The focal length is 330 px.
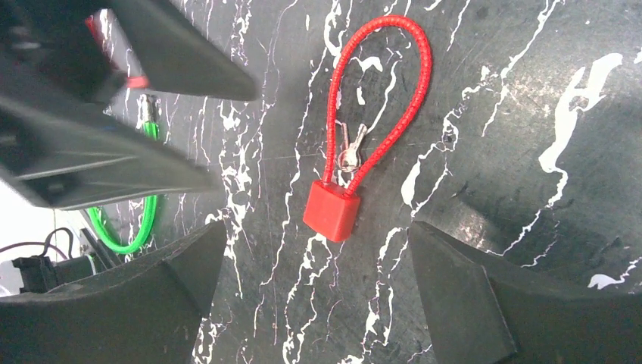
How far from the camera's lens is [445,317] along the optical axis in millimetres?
105

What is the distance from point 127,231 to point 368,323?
42.9 centimetres

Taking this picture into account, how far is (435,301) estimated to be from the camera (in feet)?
0.375

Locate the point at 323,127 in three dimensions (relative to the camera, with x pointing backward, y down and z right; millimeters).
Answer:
(-231, -40, 1)

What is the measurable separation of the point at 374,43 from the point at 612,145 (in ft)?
0.424

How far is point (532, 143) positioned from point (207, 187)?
0.155 meters

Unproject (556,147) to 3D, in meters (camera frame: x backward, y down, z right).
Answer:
(-0.148, -0.017, 0.107)

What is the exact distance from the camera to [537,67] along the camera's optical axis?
14.8cm

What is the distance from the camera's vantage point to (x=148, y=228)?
43.5 centimetres

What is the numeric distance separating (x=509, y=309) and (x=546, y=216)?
107mm

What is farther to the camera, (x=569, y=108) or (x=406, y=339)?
(x=406, y=339)

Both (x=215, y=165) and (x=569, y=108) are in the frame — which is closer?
(x=569, y=108)

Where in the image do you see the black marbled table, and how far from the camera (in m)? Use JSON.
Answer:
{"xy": [530, 99], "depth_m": 0.151}

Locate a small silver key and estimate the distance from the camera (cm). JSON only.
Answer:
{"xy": [348, 156], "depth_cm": 21.7}

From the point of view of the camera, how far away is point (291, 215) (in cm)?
26.4

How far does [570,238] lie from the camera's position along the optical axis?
14.8 cm

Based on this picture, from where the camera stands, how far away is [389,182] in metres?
0.204

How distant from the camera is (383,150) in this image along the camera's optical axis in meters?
0.194
